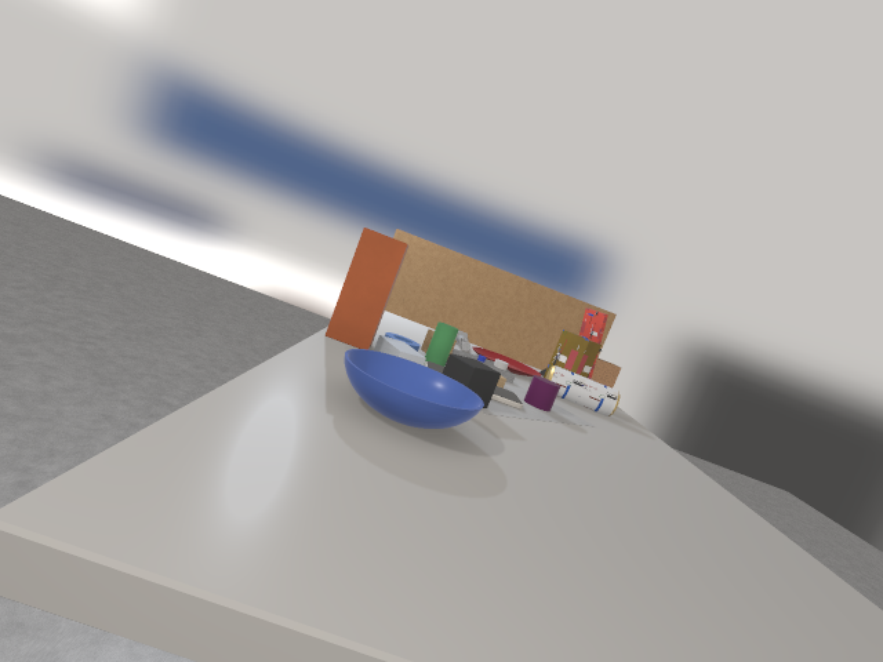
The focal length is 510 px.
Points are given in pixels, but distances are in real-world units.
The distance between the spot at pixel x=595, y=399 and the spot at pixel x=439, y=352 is 33.9 cm.
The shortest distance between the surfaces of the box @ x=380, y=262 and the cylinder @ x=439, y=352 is 8.4 cm.
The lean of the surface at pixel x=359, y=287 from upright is 0 degrees.
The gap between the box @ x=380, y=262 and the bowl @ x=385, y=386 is 16.0 cm.
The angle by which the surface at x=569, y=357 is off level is 90 degrees.
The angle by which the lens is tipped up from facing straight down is 83 degrees.
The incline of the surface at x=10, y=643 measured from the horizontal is 0 degrees.
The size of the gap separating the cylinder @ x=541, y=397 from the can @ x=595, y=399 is 12.9 cm.
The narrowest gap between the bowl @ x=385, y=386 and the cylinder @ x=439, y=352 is 21.0 cm.
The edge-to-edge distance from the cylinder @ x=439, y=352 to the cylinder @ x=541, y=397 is 13.6 cm.
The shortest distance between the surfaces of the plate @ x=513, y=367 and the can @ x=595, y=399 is 3.6 cm.
